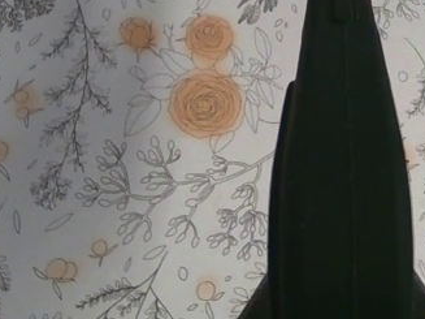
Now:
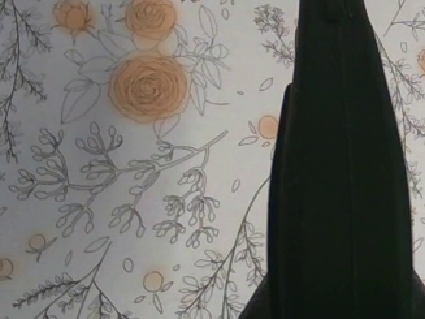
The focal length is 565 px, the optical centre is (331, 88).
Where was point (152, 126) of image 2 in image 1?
[208, 142]
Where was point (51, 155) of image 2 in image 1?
[114, 166]
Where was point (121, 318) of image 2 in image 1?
out of view
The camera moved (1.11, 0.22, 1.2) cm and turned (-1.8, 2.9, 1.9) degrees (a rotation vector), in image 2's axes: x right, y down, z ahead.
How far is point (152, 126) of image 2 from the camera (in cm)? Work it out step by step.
Match in image 1: (208, 142)
Lens distortion: small
Corrected for the turn = (208, 142) rotated by (1.8, -2.9, -1.9) degrees = (180, 129)
Disparity in x = 180 − 152 = 28 px
Pixels from centre = 180 − 331 = -151 px
Depth = (focal length × move right − pixels from centre × move ahead) / disparity = (565 × 1.11 − (-151) × 1.2) / 28 = (627.15 − (-181.2)) / 28 = 808.35 / 28 = 28.9 cm
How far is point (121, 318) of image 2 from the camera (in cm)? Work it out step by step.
Match in image 1: out of view, so can't triangulate
Depth by eye ≈ 25.1 cm
